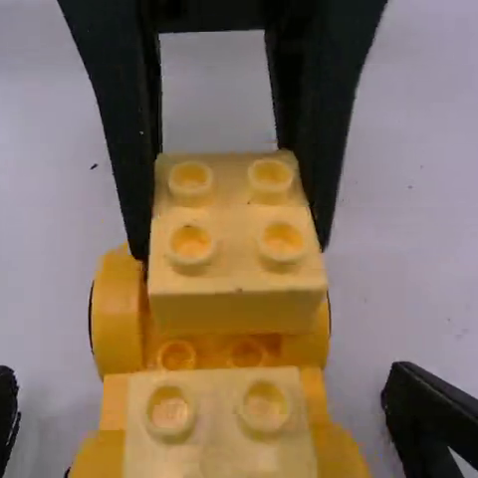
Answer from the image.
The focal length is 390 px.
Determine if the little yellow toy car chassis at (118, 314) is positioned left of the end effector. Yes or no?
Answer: yes
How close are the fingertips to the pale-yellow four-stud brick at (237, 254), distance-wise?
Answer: approximately 4.1 centimetres
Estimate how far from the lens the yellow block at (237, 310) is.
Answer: approximately 7.2 centimetres
